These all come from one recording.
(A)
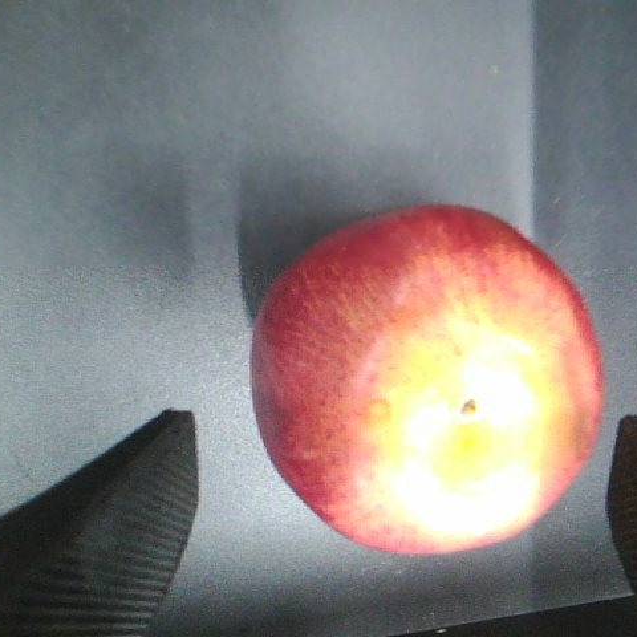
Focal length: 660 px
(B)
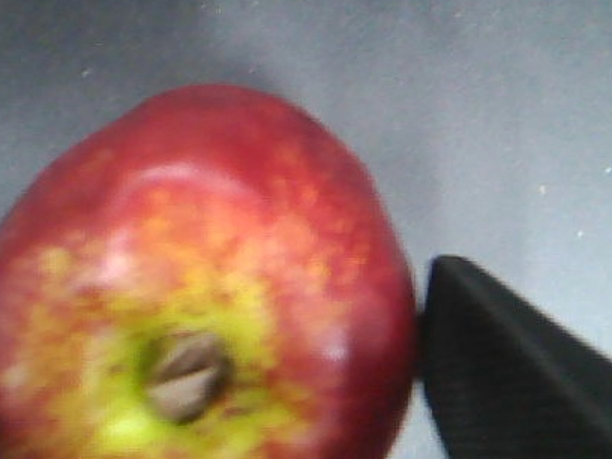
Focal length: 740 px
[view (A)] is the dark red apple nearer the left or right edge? right
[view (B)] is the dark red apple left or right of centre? left
